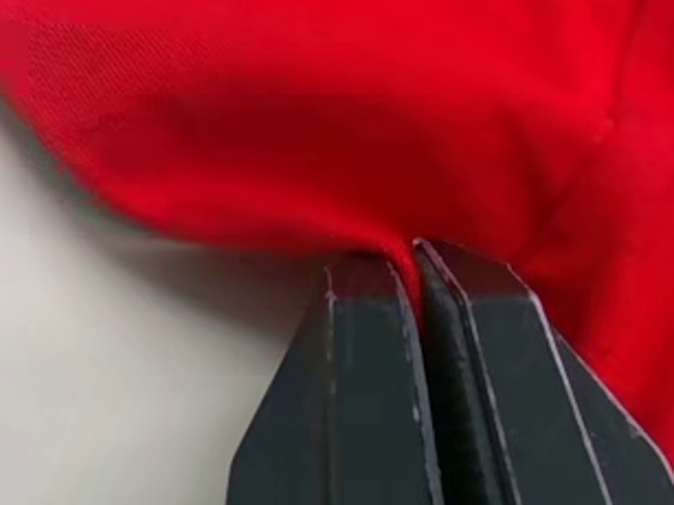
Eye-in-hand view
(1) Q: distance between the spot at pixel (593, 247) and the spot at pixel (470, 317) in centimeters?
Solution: 2.9
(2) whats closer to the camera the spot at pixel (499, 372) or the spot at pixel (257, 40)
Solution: spot at pixel (499, 372)
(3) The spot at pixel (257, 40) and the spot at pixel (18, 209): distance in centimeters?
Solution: 3.6
